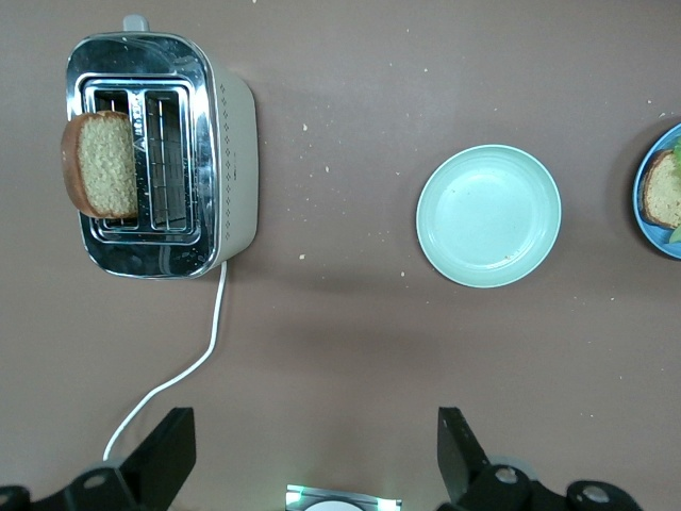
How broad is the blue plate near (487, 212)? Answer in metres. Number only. 0.198
